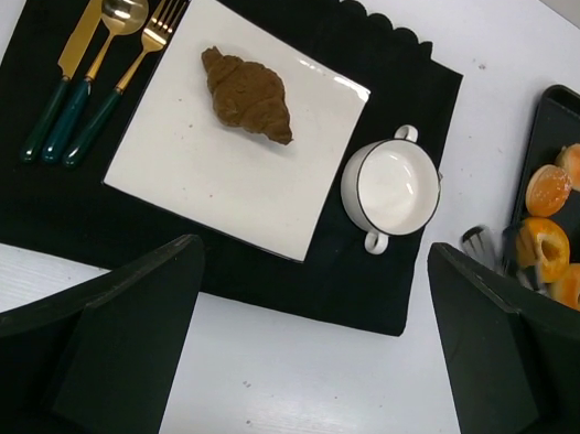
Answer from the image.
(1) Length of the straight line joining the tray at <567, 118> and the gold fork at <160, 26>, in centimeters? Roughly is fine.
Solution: ~58 cm
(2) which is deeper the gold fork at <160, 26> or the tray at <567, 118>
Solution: The tray
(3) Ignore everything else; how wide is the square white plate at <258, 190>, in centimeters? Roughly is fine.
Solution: ~21 cm
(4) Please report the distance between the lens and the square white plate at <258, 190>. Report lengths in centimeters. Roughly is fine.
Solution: ~45 cm
